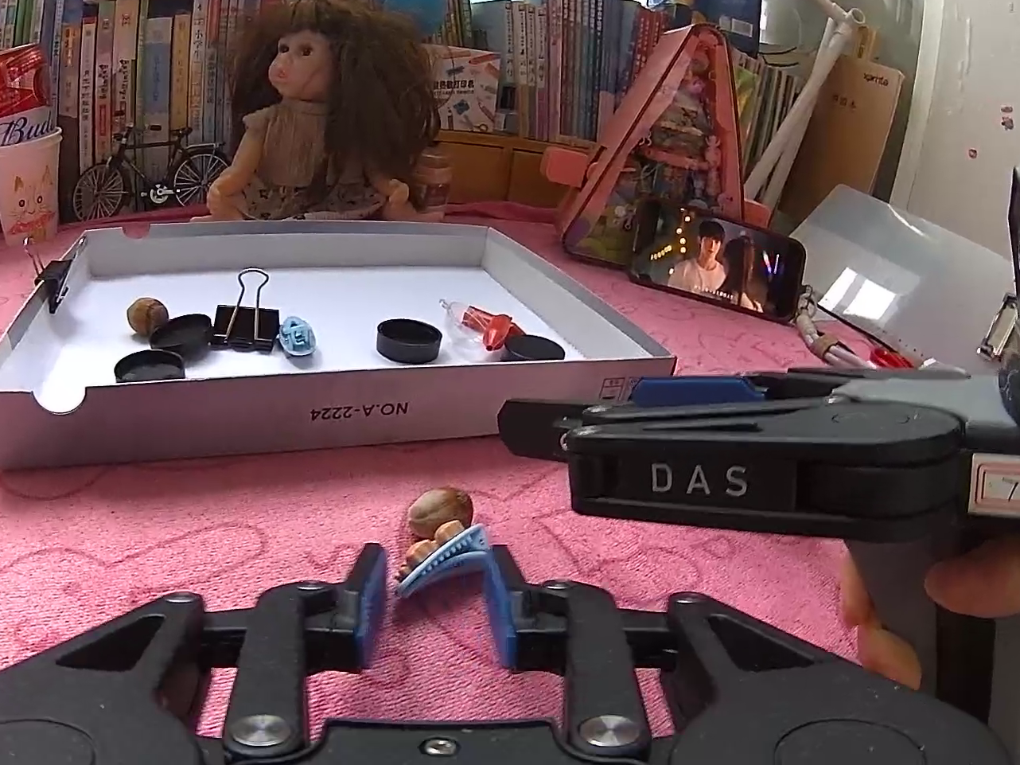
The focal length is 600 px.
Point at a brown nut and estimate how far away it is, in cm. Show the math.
Location: (436, 508)
Edge pixels: (408, 521), (471, 501)
Apparent size = sqrt((471 - 408)**2 + (521 - 501)**2) = 66 px
Physical size ~ 2.1 cm
Depth = focal length * physical size / apparent size = 600 * 2.1 / 66 = 19.1 cm
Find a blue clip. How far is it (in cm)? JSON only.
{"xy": [294, 335], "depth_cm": 27.5}
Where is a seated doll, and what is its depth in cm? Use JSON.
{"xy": [334, 109], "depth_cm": 45.7}
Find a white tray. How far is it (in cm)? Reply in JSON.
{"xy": [52, 403], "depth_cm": 17.7}
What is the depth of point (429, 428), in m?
0.236
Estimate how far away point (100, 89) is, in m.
0.455
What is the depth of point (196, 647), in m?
0.087
